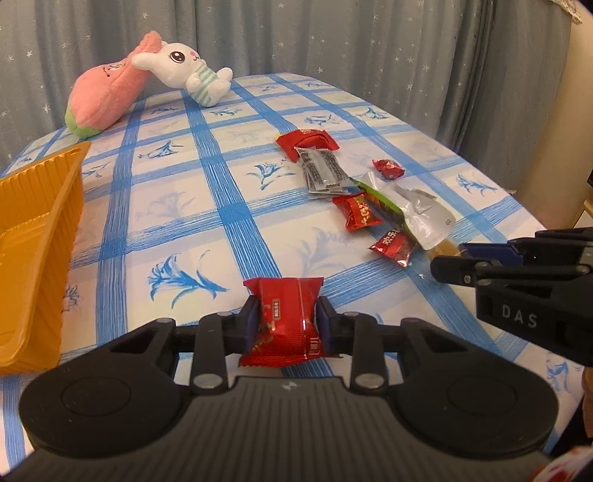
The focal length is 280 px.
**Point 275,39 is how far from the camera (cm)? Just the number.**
66.1

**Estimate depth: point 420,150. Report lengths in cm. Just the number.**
35.5

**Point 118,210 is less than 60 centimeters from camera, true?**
Yes

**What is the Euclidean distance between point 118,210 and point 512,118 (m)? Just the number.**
1.300

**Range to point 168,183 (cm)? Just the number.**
28.6

